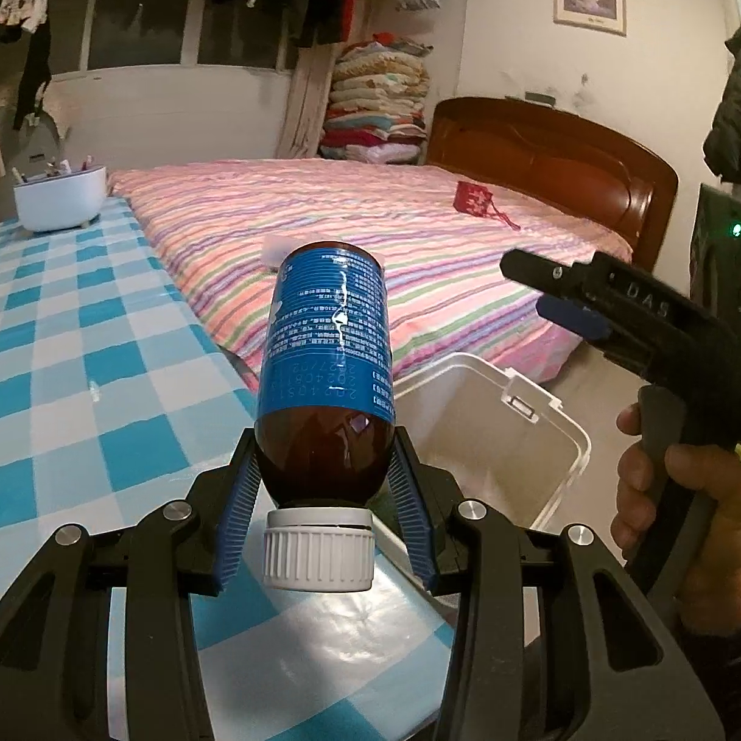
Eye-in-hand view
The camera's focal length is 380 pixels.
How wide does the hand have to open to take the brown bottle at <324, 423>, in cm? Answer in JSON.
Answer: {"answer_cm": 3.6}
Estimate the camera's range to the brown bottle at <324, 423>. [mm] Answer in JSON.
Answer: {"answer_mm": 90}
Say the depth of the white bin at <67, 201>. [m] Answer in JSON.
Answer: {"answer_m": 0.575}
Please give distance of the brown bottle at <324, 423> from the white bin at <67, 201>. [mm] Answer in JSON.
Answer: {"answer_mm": 760}
